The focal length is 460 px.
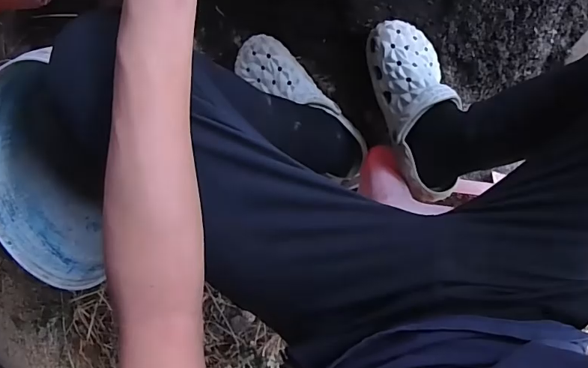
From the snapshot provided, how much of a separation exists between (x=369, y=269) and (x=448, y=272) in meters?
0.08

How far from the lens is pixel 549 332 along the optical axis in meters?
0.39

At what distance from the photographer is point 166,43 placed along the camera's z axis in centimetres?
30.4

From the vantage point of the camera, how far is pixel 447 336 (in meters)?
0.41

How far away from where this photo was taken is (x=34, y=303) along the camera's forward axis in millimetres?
971

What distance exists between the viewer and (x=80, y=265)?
24.11 inches

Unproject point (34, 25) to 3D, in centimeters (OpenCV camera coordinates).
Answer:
(-54.7, -29.1, 78.7)

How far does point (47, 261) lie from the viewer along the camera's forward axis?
0.60 meters

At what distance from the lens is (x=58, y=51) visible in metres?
0.78

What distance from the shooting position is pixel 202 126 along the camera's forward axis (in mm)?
393

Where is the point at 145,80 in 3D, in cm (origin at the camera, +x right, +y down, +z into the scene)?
(-10.6, -6.8, 30.5)

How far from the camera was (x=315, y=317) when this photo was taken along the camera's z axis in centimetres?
45.1

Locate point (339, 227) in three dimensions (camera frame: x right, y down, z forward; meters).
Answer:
(0.040, 0.039, 0.413)
